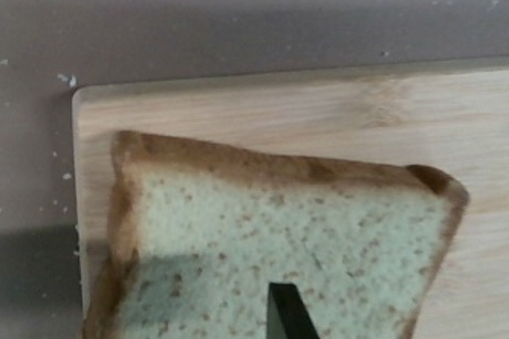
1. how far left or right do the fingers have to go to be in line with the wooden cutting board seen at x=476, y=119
right: 117 mm
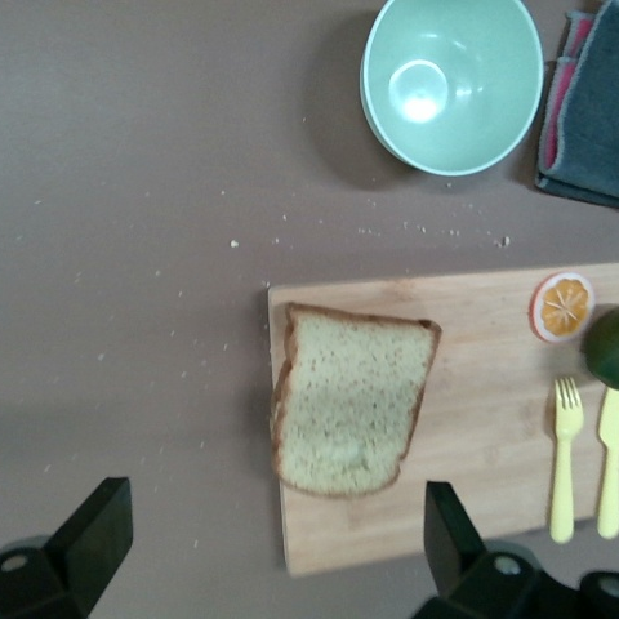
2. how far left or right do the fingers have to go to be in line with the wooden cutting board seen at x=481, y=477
right: 156 mm
